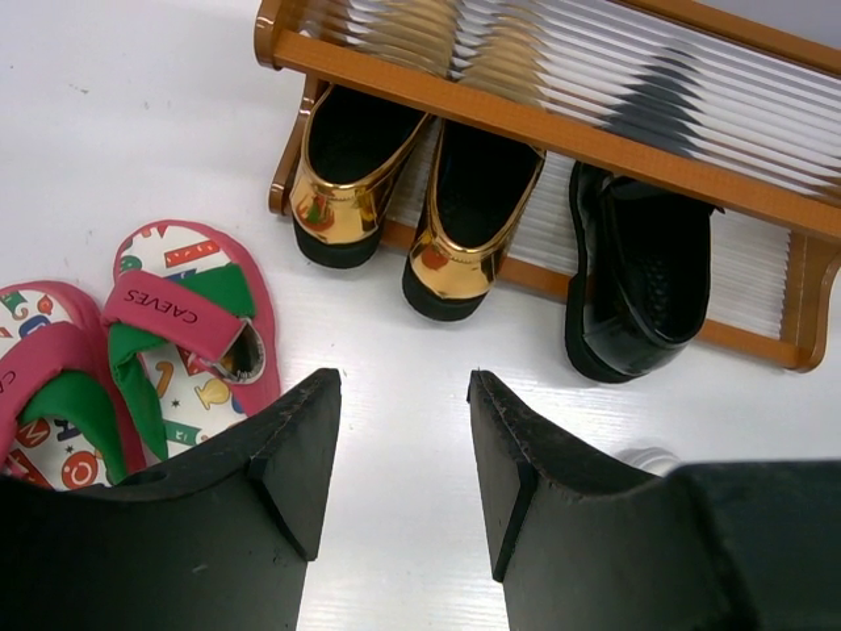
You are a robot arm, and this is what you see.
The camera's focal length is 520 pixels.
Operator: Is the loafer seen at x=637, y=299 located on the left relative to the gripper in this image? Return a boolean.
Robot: false
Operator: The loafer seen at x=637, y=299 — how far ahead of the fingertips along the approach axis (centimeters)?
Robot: approximately 14.7 centimeters
